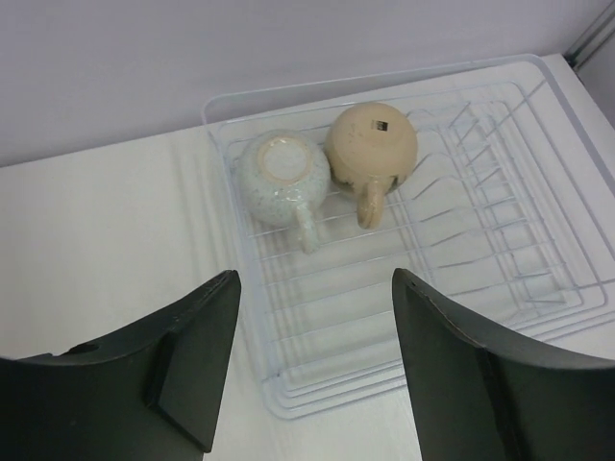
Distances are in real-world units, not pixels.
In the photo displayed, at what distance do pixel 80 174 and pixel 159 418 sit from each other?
0.468 meters

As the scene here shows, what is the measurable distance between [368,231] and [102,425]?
0.417m

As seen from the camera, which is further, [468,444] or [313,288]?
[313,288]

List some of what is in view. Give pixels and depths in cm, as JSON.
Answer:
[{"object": "dish rack", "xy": [500, 230], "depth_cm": 48.3}]

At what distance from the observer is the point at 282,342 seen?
1.336 feet

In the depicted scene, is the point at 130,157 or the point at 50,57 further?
the point at 130,157

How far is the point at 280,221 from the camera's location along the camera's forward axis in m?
0.375

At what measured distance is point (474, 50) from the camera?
0.550 meters

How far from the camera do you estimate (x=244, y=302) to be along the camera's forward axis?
0.419m

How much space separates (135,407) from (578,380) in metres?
0.069

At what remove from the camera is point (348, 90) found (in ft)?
1.748

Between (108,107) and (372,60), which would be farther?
(372,60)

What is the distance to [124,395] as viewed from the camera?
0.063m

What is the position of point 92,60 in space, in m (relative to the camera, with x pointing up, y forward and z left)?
(0.169, 0.369, 0.218)

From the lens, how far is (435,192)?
0.493 meters

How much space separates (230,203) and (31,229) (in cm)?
22.7

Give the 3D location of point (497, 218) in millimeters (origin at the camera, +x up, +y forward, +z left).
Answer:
(16, 489, -242)

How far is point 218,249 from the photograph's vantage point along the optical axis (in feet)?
1.434
